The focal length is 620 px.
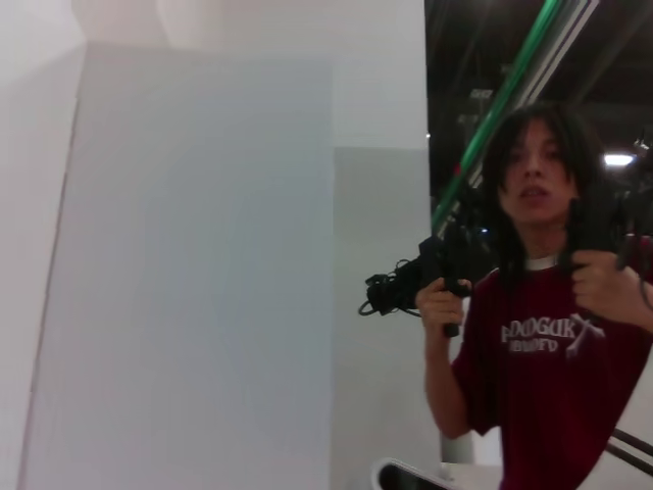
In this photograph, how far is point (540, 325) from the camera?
1100 millimetres

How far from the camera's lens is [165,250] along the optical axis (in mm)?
880

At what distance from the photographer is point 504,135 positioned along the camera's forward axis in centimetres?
111.5

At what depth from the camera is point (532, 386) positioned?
108.5cm

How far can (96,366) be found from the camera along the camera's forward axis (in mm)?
820

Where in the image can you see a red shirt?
(551, 357)

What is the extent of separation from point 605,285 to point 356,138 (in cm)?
150.5

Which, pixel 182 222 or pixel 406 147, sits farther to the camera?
pixel 406 147

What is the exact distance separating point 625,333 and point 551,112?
1.265 ft

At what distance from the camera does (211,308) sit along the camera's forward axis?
85.3 cm

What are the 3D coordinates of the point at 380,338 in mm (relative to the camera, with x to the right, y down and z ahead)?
(192, 288, 1980)

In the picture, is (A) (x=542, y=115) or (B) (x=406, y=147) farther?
(B) (x=406, y=147)

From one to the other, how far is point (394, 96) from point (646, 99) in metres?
2.421

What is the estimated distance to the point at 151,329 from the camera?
840 mm

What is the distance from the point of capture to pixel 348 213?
6.992 feet

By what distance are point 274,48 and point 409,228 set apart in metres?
0.879

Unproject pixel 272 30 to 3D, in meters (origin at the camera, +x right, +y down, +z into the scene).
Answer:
(-0.179, -0.836, 2.394)

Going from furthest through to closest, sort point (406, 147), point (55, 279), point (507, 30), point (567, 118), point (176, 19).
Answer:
point (507, 30) > point (406, 147) > point (176, 19) > point (567, 118) > point (55, 279)
